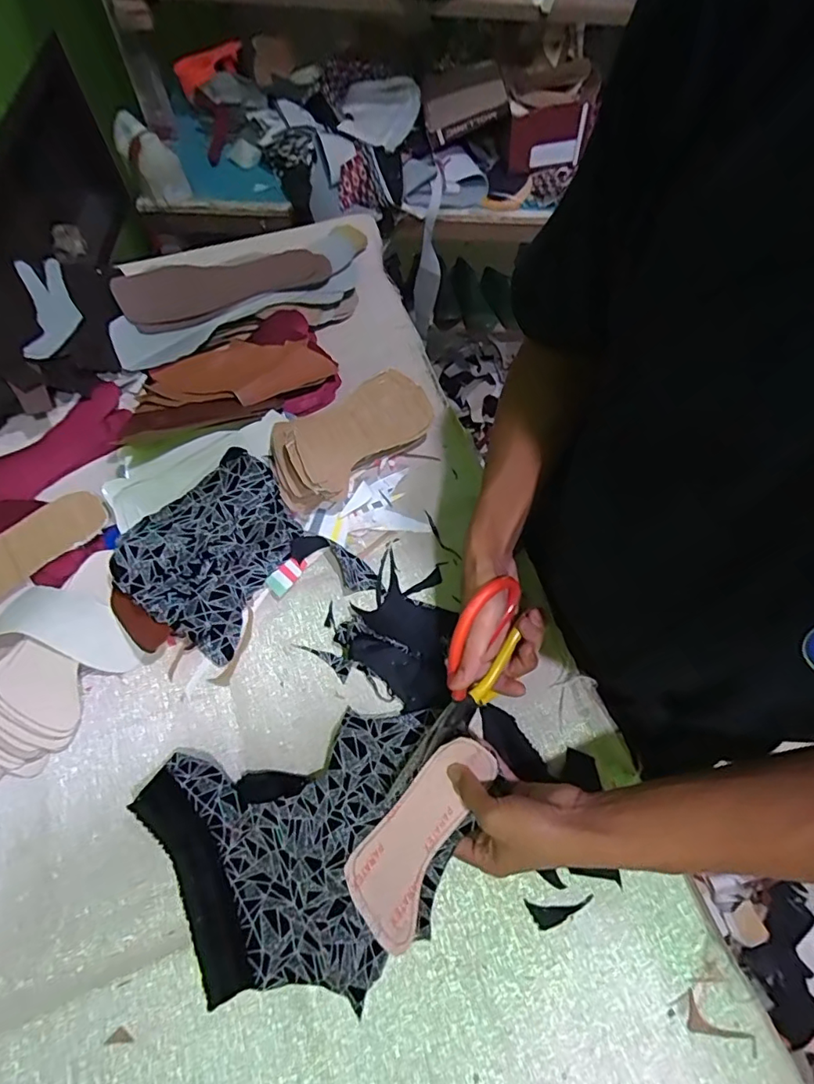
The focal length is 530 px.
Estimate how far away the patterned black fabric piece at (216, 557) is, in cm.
52.1
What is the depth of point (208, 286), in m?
0.648
